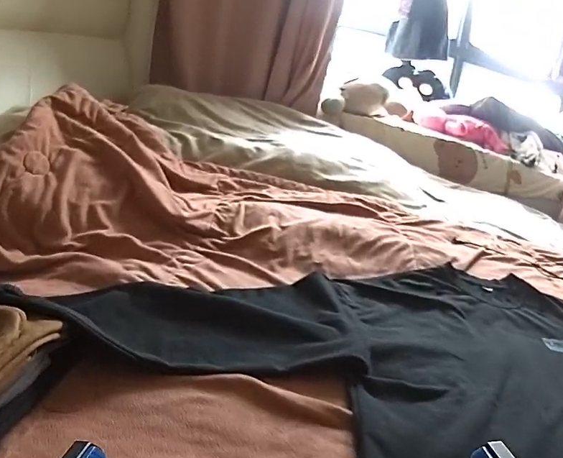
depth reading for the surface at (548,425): 40.5 cm
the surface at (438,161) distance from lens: 176.9 cm
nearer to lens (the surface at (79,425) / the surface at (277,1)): the surface at (79,425)
